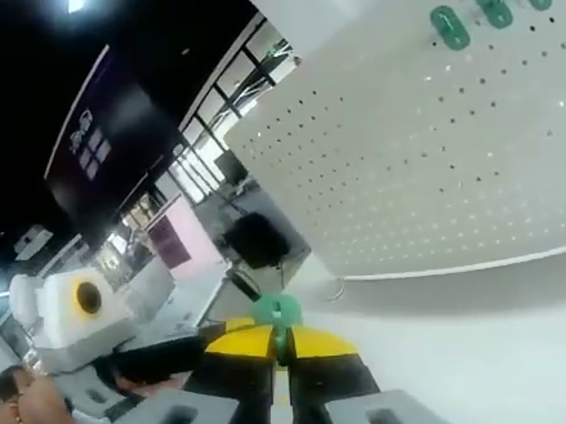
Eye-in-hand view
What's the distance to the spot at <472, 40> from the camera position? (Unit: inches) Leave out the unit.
6.6

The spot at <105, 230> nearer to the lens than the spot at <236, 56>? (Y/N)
Y

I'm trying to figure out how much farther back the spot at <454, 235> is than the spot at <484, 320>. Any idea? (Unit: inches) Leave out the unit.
2.5

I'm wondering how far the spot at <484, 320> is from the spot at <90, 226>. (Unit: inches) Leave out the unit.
41.1

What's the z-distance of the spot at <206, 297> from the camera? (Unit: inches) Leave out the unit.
26.8

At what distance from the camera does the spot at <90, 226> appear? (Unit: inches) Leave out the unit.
30.0

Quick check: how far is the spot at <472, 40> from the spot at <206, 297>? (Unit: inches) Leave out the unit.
29.3

